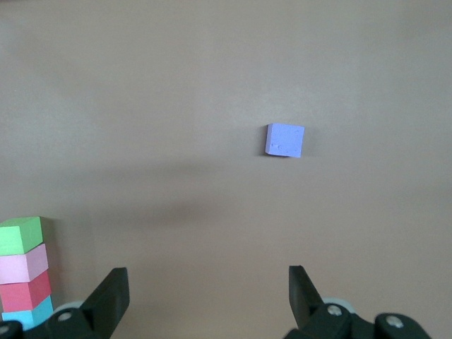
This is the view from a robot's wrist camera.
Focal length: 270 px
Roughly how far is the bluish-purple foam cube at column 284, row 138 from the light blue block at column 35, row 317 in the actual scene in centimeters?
60.6 centimeters
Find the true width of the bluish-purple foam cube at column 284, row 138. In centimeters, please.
6.4 centimeters
